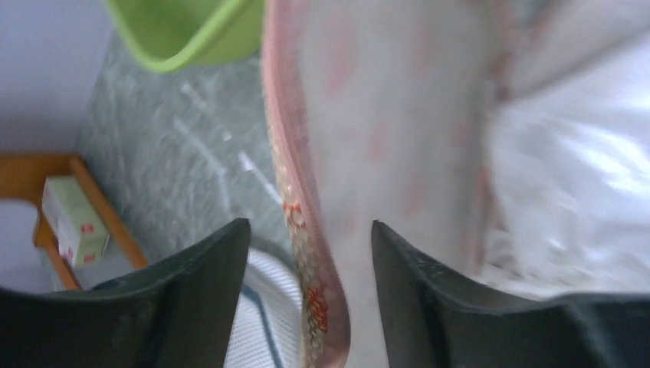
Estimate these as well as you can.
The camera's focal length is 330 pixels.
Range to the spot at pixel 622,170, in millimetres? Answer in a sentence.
Relative to the camera, the spot at pixel 622,170 sits at a depth of 163 mm.
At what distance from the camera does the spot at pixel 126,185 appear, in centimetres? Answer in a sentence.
The estimated depth of the spot at pixel 126,185 from the camera is 43.6 cm.
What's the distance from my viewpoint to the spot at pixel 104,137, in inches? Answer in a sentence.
The distance between the lens and the spot at pixel 104,137 is 18.0 in.
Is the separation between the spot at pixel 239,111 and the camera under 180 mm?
Nope.
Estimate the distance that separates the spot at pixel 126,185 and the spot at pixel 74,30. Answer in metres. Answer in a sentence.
distance from the spot at pixel 126,185 to the spot at pixel 74,30 is roughly 0.199 m
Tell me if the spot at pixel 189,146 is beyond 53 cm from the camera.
Nope.
